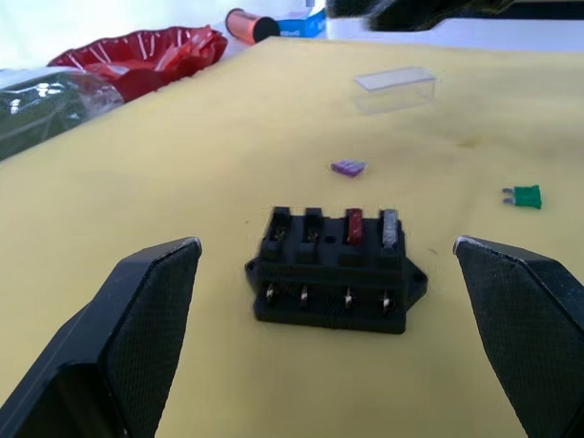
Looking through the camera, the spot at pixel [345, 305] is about 6.2 in away.
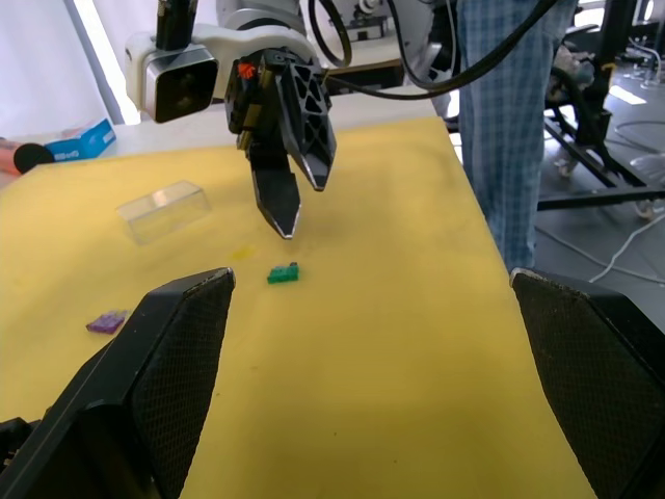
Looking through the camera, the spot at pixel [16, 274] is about 12.1 in away.
